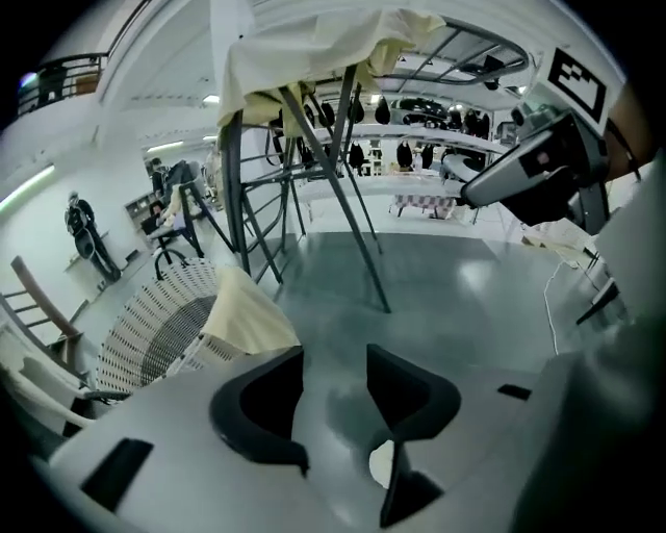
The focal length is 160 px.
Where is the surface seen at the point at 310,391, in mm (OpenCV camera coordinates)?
(-68, 386, 415)

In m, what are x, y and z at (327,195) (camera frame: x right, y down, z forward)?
(-0.036, -0.521, 1.049)

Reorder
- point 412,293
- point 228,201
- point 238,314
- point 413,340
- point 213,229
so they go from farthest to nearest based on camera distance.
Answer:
point 213,229
point 412,293
point 413,340
point 228,201
point 238,314

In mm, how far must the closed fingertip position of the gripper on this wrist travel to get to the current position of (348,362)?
455

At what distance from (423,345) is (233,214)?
29.97 inches

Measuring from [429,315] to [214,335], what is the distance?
26.80 inches

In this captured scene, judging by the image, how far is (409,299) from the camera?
645mm

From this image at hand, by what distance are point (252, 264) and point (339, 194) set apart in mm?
865

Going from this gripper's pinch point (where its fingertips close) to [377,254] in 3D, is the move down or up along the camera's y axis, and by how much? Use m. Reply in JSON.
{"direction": "up", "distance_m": 0.139}

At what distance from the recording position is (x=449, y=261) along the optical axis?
78.9 centimetres

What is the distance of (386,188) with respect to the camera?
3.128 feet

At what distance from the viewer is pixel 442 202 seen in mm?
1389

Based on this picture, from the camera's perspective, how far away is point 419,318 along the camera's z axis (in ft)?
1.852

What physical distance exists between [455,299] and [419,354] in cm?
33.0

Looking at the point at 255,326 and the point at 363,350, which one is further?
the point at 363,350

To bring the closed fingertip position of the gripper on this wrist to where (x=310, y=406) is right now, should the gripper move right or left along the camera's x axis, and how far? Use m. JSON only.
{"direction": "left", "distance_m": 0.073}

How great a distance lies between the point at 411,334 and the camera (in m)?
0.518

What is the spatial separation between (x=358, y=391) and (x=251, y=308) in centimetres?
40.3

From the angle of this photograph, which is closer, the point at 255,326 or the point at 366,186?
the point at 255,326

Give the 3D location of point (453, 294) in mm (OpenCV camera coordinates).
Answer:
(562, 118, 620)

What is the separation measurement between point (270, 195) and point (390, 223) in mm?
1223

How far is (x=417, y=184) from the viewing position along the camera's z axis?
3.194 ft

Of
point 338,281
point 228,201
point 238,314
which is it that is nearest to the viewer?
point 238,314

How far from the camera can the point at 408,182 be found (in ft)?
3.433

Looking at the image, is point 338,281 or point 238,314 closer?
point 238,314

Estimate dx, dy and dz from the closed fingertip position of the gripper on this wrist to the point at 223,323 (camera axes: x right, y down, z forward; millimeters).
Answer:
(-165, 25, 83)

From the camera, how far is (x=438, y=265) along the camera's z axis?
30.60 inches
